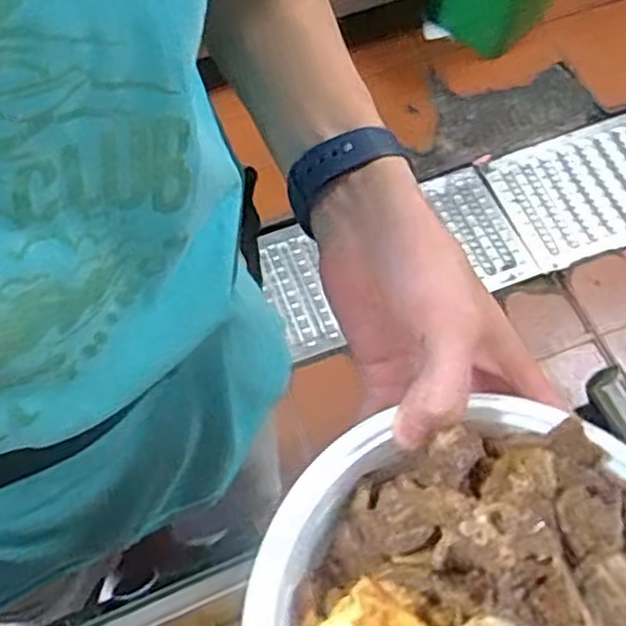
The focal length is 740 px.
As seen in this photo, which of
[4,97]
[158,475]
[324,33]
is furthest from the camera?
[158,475]

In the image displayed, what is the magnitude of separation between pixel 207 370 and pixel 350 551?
0.159 meters

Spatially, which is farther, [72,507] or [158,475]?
[158,475]

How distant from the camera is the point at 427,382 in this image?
28.9 cm

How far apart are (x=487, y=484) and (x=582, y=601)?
0.048 m

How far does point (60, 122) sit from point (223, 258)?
0.481 feet

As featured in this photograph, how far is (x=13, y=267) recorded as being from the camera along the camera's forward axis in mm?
260

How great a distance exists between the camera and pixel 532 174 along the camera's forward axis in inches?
67.43

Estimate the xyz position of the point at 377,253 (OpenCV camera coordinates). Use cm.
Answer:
(2.7, -2.7, 32.0)

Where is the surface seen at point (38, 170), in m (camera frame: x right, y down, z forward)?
(-0.092, -0.047, 0.240)

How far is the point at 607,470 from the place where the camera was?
0.297m

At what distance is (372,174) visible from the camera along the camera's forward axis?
33.5 centimetres

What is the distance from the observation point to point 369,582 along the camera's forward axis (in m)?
0.298

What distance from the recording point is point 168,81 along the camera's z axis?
0.245m

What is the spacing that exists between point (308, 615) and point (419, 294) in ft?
0.415

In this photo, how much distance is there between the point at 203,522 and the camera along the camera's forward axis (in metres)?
1.269

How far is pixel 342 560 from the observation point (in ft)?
1.029

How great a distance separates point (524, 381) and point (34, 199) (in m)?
0.209

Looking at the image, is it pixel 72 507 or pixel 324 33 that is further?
pixel 72 507

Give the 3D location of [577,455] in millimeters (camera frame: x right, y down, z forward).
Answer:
(100, 52, 300)

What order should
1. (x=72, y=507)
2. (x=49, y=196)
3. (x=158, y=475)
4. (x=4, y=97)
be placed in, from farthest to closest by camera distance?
(x=158, y=475) → (x=72, y=507) → (x=49, y=196) → (x=4, y=97)

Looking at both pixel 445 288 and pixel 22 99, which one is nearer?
pixel 22 99

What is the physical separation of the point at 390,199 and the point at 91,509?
9.79 inches
